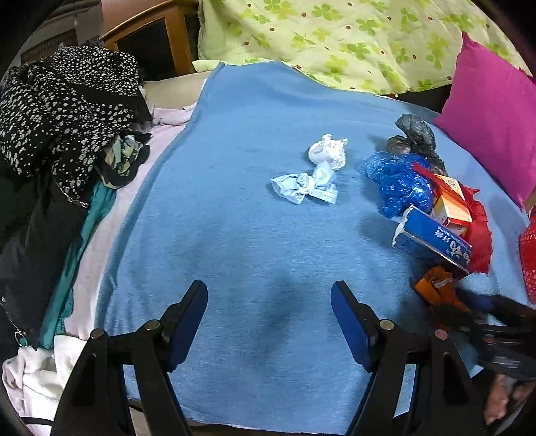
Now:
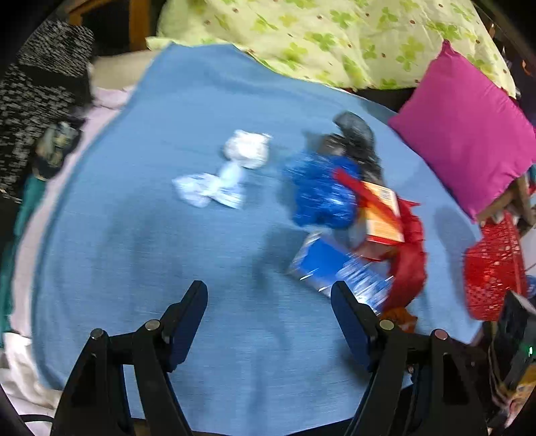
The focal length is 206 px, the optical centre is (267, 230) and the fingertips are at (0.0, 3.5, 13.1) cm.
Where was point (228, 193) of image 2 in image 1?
[324, 190]
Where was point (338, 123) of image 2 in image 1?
[400, 124]
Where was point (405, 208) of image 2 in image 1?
[469, 194]
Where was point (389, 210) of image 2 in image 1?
[458, 196]
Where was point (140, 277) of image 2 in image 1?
[242, 271]
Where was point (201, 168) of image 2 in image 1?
[292, 170]
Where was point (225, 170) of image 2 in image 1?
[317, 170]
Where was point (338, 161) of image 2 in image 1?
[409, 157]
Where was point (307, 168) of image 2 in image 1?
[385, 165]
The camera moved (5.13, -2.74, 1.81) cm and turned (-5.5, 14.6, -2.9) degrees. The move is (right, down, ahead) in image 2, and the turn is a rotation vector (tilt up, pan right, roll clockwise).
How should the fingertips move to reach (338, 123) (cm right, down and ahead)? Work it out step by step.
In image 1: (400, 124)
Lens distortion: too large to triangulate
Depth ≈ 25.5 cm
Right of the camera ≈ 10.3 cm
Down from the camera ≈ -15.4 cm
Offset = (right, down, depth) − fingertips = (10.3, -15.4, 25.5) − (0.0, 3.5, 13.1) = (10.3, -18.9, 12.4) cm
Would closing now pinch that exact spot? no
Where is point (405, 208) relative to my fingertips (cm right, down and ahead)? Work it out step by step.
In image 1: (469, 194)
Lens distortion: too large to triangulate
Depth ≈ 20.8 cm
Right of the camera ≈ 16.7 cm
Down from the camera ≈ -2.6 cm
Offset = (right, down, depth) − fingertips = (16.7, -2.6, 20.8) − (0.0, 3.5, 13.1) = (16.7, -6.1, 7.7) cm
Would closing now pinch that exact spot? no
